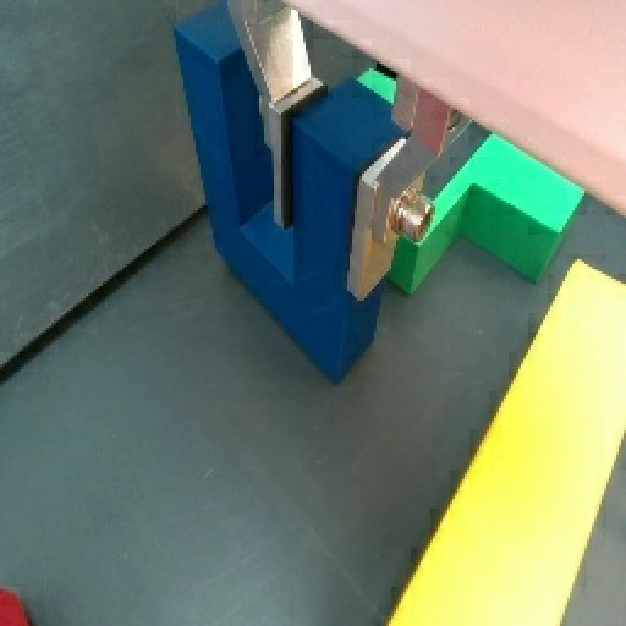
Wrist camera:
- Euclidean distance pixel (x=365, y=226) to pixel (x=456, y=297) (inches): 5
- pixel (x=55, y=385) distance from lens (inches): 8
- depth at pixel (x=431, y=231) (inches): 8
